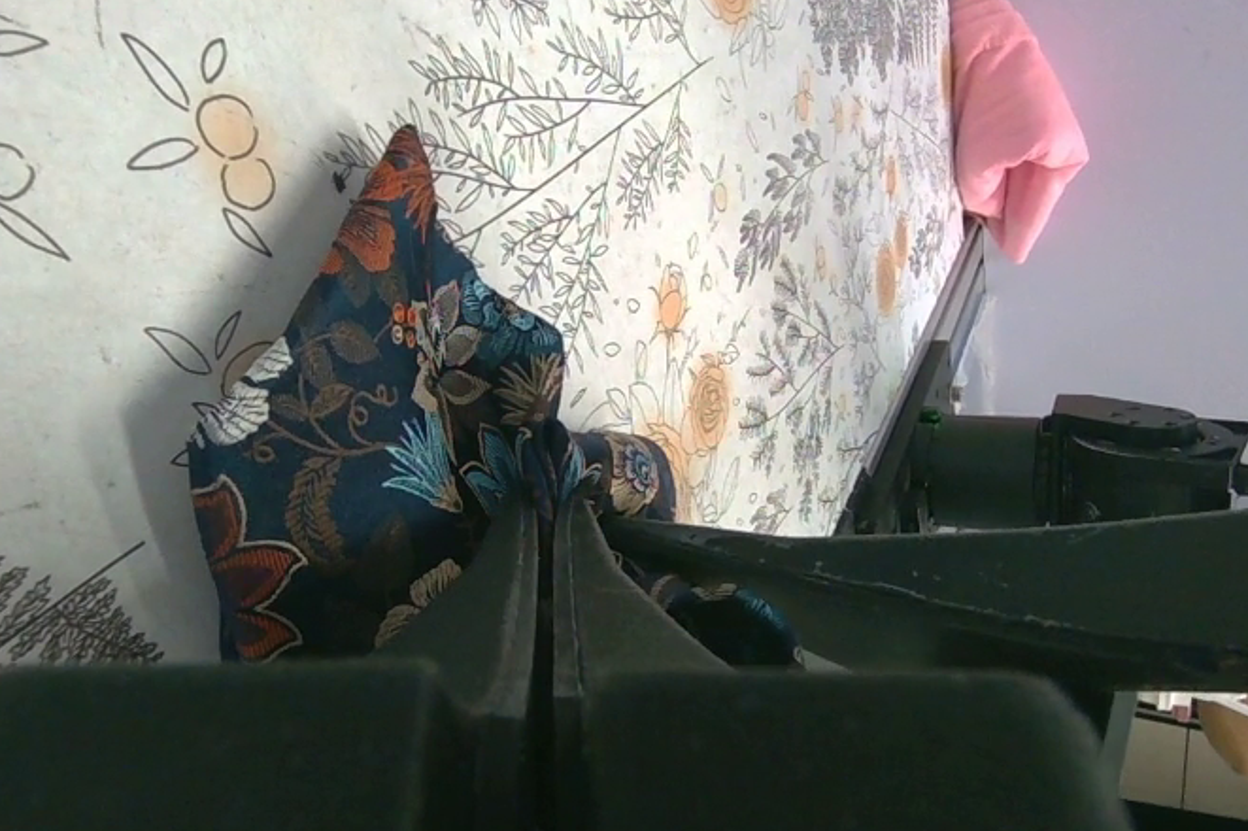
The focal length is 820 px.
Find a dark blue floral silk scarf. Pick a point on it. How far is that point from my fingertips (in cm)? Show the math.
Where the fingertips would meet: at (553, 513), depth ≈ 14.9 cm
Dark blue floral silk scarf: at (380, 429), depth ≈ 12.6 cm
Ahead = object depth - fingertip depth = 12.6 - 14.9 = -2.3 cm
Right of the fingertips ≈ -2.6 cm
Down from the fingertips ≈ -1.6 cm
Straight-line distance = √(ahead² + right² + down²) = √((-2.3)² + (-2.6)² + (-1.6)²) = 3.8 cm
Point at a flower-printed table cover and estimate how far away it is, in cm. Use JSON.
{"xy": [80, 127], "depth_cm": 9.9}
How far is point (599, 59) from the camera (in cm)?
19.4
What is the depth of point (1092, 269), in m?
0.640
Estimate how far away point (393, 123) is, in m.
0.141
